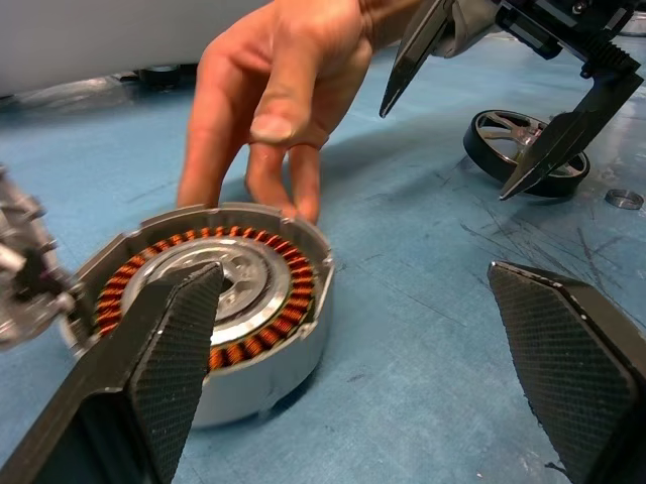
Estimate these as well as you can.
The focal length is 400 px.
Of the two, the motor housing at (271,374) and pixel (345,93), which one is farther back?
Pixel (345,93) is further.
